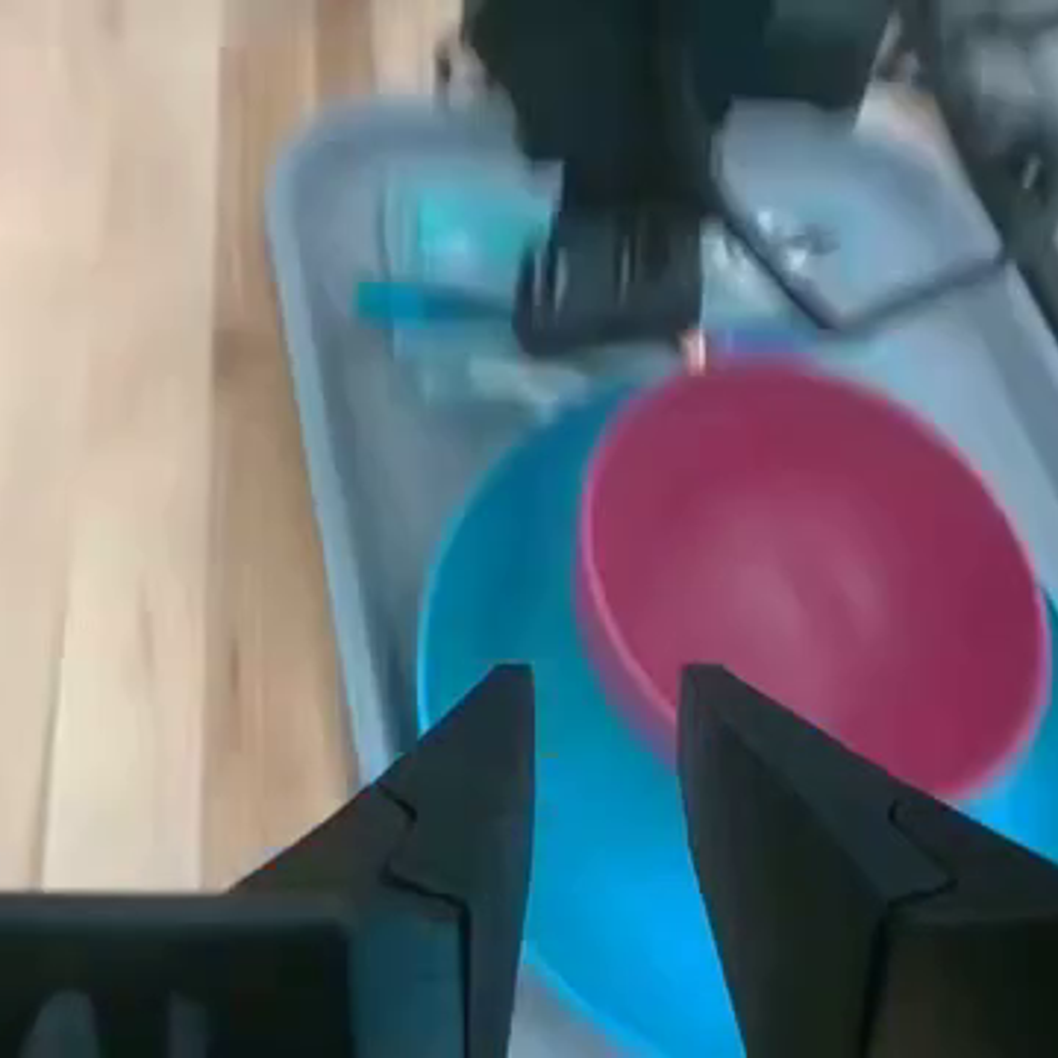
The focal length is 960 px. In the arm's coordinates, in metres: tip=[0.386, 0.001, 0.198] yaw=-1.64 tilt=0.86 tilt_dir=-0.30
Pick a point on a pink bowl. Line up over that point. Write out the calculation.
Pink bowl: pixel (800, 556)
Going straight down, the gripper lands at: (370, 900)
Gap right in the image ~ 0.143 m
Gap up in the image ~ 0.119 m
Image right, in the arm's axes = (cos(yaw), sin(yaw)) = (cos(-1.64), sin(-1.64)) = (-0.069, -0.998)
Image up, in the arm's axes = (-sin(yaw), cos(yaw)) = (0.998, -0.069)
Move = gap right * image right + gap up * image up = 0.143 * (-0.069, -0.998) + 0.119 * (0.998, -0.069) = (0.109, -0.151) m
Target = tip + move = (0.386, 0.001) + (0.109, -0.151) = (0.495, -0.150) m
Length of the move = sqrt(0.109**2 + (-0.151)**2) = 0.186 m
Already lined up (within 0.02 m)? 0.186 >= 0.02, so no
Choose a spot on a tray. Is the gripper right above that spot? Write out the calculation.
Tray: pixel (971, 365)
Going straight down, the gripper lands at: (370, 900)
Gap right in the image ~ 0.278 m
Gap up in the image ~ 0.258 m
Image right, in the arm's axes = (cos(yaw), sin(yaw)) = (cos(-1.64), sin(-1.64)) = (-0.069, -0.998)
Image up, in the arm's axes = (-sin(yaw), cos(yaw)) = (0.998, -0.069)
Move = gap right * image right + gap up * image up = 0.278 * (-0.069, -0.998) + 0.258 * (0.998, -0.069) = (0.238, -0.295) m
Target = tip + move = (0.386, 0.001) + (0.238, -0.295) = (0.624, -0.294) m
Length of the move = sqrt(0.238**2 + (-0.295)**2) = 0.379 m
Lined up (within 0.02 m)? 0.379 >= 0.02, so no
